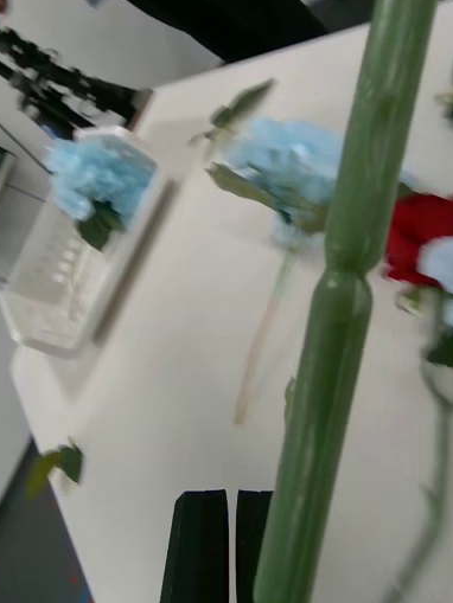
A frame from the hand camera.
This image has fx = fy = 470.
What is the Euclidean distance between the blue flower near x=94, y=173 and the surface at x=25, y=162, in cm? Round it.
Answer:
about 170 cm
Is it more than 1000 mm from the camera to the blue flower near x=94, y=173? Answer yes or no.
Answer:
no
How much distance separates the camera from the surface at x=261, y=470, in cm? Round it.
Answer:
about 41 cm
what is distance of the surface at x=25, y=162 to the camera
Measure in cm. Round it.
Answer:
about 216 cm
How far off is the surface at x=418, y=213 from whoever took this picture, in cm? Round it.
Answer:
about 29 cm
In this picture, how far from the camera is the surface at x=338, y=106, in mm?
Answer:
about 493 mm
